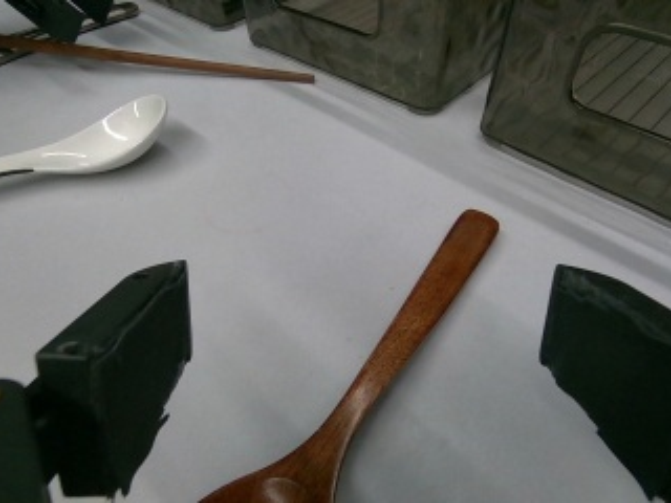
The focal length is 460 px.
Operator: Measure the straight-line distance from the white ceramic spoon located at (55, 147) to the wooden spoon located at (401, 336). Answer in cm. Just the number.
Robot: 18.7
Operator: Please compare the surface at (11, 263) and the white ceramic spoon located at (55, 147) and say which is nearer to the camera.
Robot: surface at (11, 263)
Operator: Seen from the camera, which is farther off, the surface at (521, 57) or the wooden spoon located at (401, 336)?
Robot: surface at (521, 57)
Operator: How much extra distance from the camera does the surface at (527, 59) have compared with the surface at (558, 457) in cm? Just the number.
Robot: 5.6
